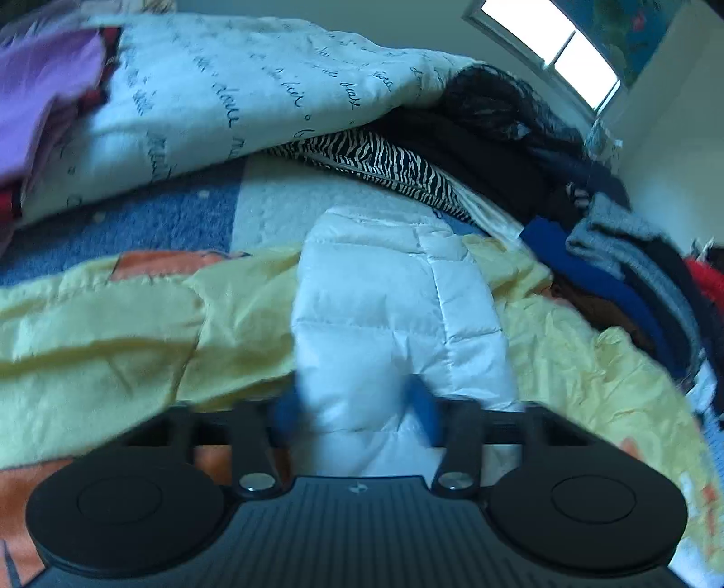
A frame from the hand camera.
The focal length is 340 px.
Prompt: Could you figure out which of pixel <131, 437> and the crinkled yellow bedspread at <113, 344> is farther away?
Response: crinkled yellow bedspread at <113, 344>

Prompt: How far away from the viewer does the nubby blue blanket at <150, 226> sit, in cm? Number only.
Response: 18.8

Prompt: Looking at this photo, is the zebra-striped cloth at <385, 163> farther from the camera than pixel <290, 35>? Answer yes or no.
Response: No.

